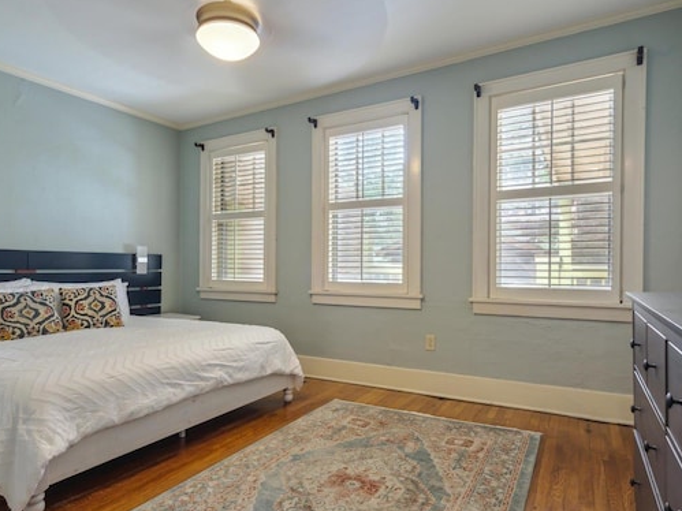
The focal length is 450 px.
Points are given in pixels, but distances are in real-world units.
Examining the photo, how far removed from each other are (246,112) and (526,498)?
3.96 metres

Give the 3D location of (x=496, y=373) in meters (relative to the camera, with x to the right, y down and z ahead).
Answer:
(1.13, 0.86, 3.24)

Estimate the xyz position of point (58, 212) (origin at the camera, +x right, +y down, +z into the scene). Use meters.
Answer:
(-2.45, -0.37, 3.80)

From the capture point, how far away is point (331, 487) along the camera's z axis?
2.03m

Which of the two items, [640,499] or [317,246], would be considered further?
[317,246]

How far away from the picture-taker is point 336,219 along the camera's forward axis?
155 inches

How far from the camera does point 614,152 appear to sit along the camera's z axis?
289cm

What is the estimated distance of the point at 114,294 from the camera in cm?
345

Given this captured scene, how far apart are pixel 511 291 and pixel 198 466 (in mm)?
2309

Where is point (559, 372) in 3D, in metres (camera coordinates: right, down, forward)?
(1.48, 0.79, 3.04)

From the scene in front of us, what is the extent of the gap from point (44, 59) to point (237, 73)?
4.68 ft

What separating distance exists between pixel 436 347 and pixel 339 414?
3.13 ft

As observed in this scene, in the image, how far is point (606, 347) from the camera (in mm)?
2917

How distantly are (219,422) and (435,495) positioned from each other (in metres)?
1.55

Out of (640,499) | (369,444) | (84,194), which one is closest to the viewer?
(640,499)

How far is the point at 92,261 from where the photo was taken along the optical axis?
3993 millimetres

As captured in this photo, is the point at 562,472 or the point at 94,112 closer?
the point at 562,472

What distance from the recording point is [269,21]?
2810 mm

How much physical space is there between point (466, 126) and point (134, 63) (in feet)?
8.45

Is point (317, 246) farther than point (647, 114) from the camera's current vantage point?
Yes

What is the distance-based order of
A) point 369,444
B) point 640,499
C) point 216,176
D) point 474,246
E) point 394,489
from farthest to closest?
point 216,176
point 474,246
point 369,444
point 394,489
point 640,499

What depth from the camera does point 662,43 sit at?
9.15 ft

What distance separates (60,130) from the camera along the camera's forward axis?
3.82 meters
